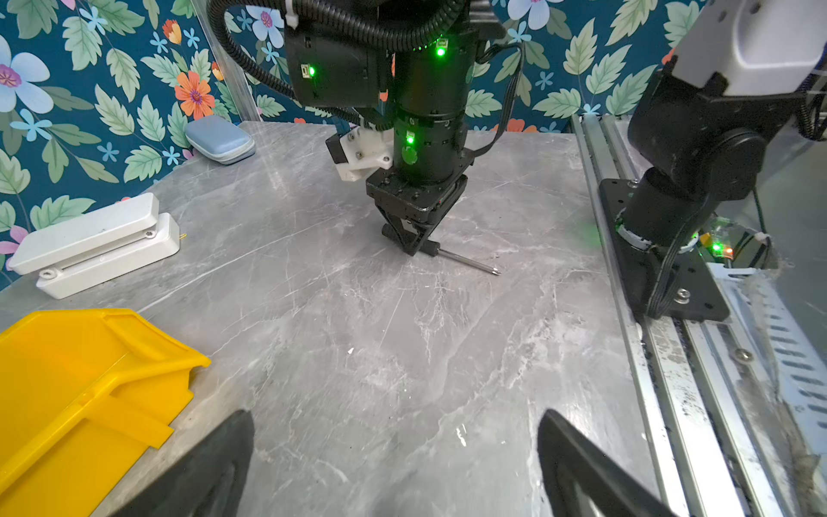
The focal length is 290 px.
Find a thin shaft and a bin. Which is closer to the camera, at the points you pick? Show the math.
Thin shaft: at (443, 252), depth ≈ 34.5 cm
Bin: at (96, 392), depth ≈ 18.5 cm
Compare the depths: 18.5 < 34.5
Closer: bin
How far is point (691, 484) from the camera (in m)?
0.187
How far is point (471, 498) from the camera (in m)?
0.191
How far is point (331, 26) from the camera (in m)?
0.170
